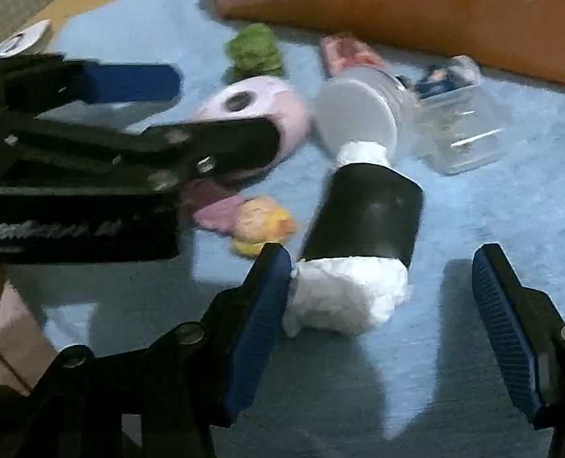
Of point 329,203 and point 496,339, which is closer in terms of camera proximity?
point 496,339

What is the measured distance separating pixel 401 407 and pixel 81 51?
12.46 inches

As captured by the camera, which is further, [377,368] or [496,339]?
[377,368]

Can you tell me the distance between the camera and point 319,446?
10.7cm

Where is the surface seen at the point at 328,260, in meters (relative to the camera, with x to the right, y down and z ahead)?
(0.013, 0.009, 0.117)

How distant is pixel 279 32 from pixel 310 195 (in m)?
0.126

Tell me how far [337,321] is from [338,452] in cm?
3.9

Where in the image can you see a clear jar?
(460, 133)

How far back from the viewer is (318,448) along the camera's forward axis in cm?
10.7

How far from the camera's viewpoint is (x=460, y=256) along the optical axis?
0.126 m

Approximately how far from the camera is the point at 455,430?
0.323 feet

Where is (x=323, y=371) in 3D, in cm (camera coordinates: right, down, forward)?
(1.0, 4.3, 11.9)

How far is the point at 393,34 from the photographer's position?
0.183 m

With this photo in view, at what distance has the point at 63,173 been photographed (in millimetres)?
85

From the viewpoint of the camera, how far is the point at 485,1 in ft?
0.434

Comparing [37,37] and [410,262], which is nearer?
[410,262]

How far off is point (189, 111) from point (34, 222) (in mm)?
134

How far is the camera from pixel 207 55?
23.2 cm
